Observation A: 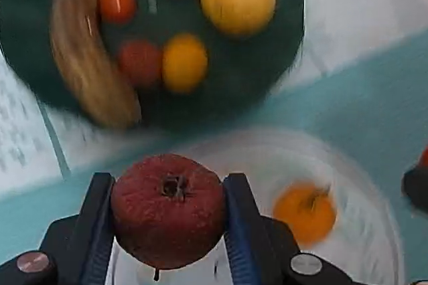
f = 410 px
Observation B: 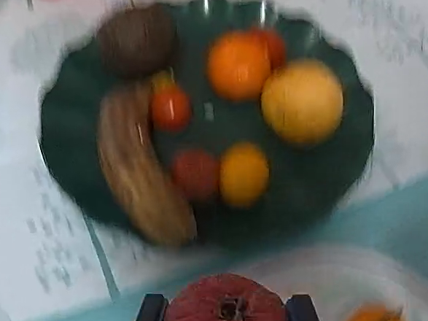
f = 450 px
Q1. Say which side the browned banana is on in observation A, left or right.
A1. left

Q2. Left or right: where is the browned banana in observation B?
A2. left

